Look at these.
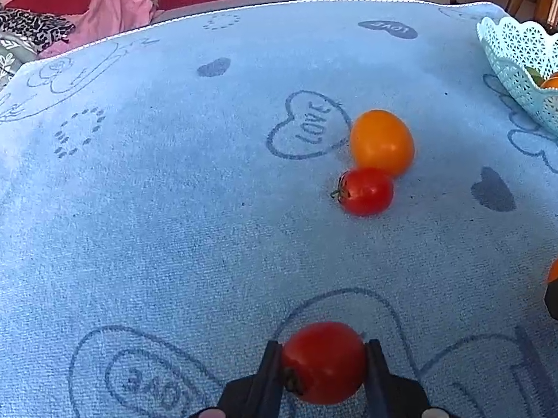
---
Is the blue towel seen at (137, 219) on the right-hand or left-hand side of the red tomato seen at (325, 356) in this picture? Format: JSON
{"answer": "left"}

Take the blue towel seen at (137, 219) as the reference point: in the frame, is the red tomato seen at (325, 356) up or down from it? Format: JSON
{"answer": "down"}

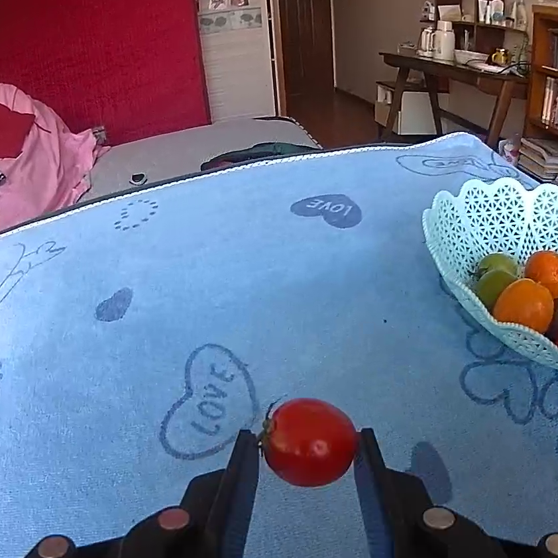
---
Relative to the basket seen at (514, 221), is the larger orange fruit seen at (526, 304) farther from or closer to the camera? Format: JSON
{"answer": "closer"}

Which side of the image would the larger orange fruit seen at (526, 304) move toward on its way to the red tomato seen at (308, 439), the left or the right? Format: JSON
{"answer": "left"}

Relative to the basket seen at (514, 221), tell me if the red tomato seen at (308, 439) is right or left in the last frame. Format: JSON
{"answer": "left"}

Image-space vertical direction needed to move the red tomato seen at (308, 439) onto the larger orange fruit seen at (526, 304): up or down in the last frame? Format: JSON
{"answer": "up"}

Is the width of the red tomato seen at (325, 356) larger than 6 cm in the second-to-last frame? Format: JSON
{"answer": false}

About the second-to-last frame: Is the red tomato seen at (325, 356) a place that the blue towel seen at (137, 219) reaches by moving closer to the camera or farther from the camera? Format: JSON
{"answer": "closer"}

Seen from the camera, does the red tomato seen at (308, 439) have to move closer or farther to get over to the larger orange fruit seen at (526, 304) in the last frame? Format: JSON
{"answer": "farther"}

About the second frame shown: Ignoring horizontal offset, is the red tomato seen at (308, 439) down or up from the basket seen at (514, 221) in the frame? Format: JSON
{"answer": "down"}

